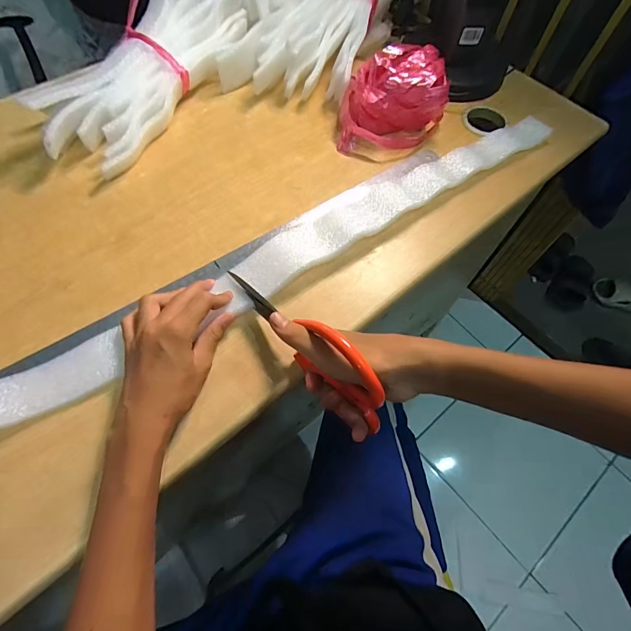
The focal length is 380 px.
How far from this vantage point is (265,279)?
0.388 metres

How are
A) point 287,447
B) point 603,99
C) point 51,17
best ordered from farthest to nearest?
point 51,17
point 287,447
point 603,99

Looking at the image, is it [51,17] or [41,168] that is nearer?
[41,168]

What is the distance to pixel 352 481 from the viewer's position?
550 millimetres

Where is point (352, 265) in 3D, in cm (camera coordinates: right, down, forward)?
(4.2, -5.6, 42.9)

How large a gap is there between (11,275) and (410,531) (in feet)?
1.825

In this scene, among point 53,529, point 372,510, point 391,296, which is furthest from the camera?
point 372,510

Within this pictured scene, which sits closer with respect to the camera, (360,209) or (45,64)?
(360,209)

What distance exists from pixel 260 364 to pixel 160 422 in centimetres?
10.4

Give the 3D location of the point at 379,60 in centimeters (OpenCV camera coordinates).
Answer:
(8.0, -32.0, 47.6)

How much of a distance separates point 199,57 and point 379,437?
1.990 feet

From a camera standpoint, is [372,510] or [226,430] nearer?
[226,430]

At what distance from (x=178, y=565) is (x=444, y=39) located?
1.232 metres

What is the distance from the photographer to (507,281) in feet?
4.066

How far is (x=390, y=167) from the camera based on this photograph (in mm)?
500

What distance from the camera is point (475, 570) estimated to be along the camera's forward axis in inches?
36.95

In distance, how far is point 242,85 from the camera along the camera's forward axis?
55.6 centimetres

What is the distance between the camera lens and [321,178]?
1.604 ft

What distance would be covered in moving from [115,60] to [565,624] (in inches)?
56.74

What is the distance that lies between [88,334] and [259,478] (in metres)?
0.694

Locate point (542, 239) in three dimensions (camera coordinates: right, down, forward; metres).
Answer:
(0.631, -0.210, 1.056)

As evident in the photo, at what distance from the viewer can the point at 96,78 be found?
453mm

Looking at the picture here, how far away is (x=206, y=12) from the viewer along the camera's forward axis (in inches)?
20.22
